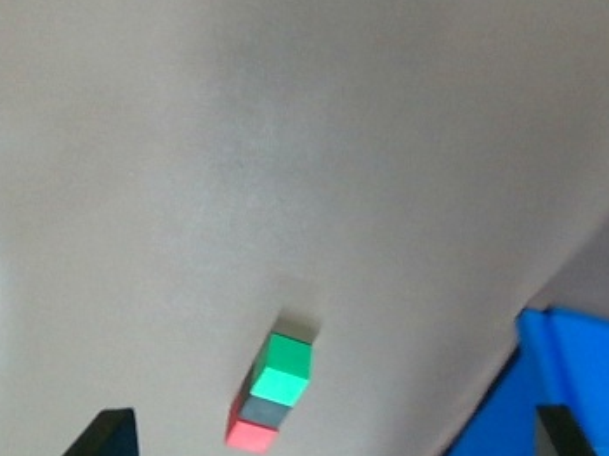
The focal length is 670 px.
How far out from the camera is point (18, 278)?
52.3 centimetres

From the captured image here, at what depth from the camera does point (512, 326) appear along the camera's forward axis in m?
0.53

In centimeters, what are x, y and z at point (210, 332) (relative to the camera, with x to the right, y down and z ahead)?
(-7.2, 8.1, 55.1)

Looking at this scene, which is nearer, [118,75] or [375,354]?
[118,75]

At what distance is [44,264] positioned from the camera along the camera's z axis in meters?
0.51

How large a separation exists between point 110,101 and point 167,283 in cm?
15.4

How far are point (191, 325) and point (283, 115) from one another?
0.21 metres

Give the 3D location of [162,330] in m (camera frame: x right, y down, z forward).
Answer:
(-0.110, 0.079, 0.551)

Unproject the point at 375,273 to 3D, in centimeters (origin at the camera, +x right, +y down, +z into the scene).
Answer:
(5.3, 3.3, 50.1)

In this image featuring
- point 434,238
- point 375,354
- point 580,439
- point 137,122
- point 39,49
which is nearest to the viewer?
point 580,439

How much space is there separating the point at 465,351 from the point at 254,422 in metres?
0.18

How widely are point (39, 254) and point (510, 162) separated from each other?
0.34m

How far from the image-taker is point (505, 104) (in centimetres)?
40.5

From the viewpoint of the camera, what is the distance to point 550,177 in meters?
0.44

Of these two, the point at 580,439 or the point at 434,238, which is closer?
the point at 580,439

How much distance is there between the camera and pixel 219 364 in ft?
1.89

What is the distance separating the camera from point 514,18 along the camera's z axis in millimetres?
369

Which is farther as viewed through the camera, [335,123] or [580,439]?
[335,123]

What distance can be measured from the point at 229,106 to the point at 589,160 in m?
0.24

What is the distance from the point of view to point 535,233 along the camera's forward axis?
46.8cm

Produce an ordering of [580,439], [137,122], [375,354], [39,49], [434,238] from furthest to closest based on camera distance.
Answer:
[375,354] > [434,238] > [137,122] > [39,49] > [580,439]

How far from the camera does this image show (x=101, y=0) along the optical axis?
15.02 inches

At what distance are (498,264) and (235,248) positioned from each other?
0.19m
